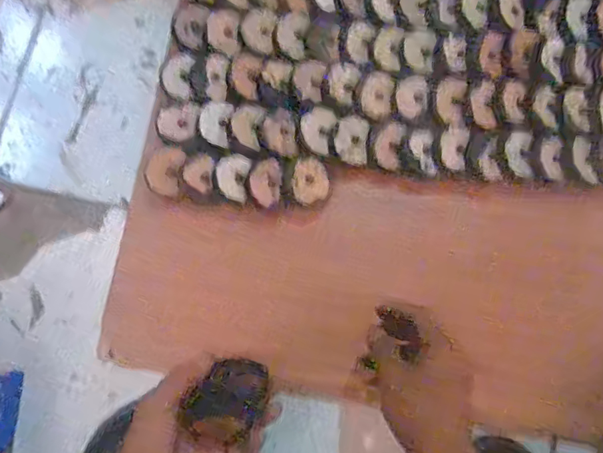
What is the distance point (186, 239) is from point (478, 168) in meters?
0.29

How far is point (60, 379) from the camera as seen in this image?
49.4cm

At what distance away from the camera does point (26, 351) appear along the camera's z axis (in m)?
0.50

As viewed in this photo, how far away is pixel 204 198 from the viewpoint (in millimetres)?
507

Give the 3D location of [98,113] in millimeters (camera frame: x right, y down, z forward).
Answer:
(-215, -119, 552)

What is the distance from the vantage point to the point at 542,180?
0.51 meters

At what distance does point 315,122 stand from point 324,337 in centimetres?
21.1

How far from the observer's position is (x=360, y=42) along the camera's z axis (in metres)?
0.53

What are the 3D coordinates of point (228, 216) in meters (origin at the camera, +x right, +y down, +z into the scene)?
(-0.070, -0.009, 0.504)

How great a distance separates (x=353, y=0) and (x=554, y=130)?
0.24 meters

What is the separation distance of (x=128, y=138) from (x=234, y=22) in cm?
16.2

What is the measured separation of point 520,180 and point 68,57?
49.2cm

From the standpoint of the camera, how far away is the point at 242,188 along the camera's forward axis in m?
0.50

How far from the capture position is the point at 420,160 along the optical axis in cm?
51.2

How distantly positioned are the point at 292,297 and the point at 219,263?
77mm

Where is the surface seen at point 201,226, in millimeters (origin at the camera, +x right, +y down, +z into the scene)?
(-97, 0, 507)

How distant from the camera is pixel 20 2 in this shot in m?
0.58

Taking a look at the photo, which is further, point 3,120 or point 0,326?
point 3,120

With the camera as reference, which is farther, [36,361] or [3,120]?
[3,120]

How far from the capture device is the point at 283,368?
49.5 cm
